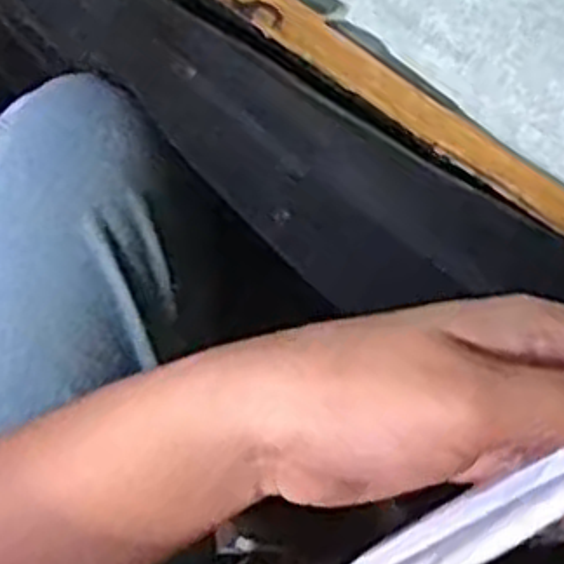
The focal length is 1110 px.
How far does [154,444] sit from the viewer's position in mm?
324

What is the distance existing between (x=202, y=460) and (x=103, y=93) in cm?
33.3

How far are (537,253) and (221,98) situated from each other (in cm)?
17.1

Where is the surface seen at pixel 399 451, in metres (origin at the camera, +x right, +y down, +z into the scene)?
(0.032, 0.045, 0.303)

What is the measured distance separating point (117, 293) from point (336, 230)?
119mm

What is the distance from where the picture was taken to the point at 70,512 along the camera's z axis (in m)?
0.336

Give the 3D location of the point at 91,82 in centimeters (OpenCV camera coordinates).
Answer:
(-10.4, -11.0, 61.5)

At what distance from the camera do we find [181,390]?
0.322 m

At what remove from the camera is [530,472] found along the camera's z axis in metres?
0.323

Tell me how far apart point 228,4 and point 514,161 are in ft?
0.431

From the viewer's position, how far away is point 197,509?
0.339 meters

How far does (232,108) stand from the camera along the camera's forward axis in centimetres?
54.7

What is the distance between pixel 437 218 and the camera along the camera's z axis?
20.99 inches

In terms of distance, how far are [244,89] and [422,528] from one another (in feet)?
0.869

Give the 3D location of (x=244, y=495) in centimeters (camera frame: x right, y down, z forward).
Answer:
(-1.0, 6.2, 33.8)

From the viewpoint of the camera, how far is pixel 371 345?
30.4 centimetres

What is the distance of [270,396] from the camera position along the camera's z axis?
0.310m
